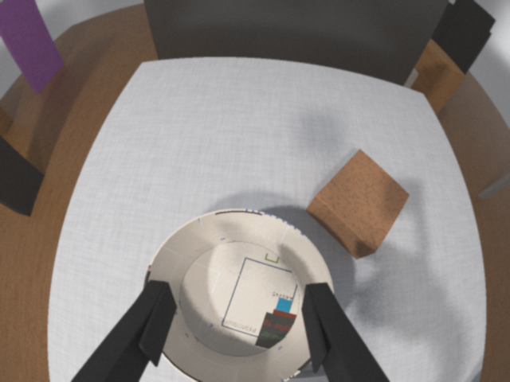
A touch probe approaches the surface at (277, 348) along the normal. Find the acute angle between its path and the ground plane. Approximately 18°
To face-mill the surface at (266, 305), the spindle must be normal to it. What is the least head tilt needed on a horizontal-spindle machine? Approximately 90°
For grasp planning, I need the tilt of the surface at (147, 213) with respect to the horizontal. Approximately 0°
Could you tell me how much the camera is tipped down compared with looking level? Approximately 64°
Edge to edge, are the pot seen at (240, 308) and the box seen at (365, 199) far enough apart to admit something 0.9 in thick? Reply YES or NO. YES
